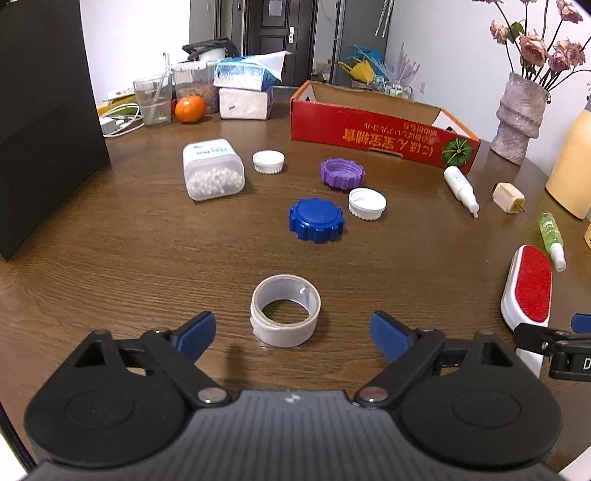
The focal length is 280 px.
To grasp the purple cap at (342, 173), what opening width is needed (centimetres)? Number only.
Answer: 5.3
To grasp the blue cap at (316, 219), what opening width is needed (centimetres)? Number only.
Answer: 5.3
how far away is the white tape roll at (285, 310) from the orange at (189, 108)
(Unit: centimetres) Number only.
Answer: 46.5
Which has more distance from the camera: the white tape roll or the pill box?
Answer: pill box
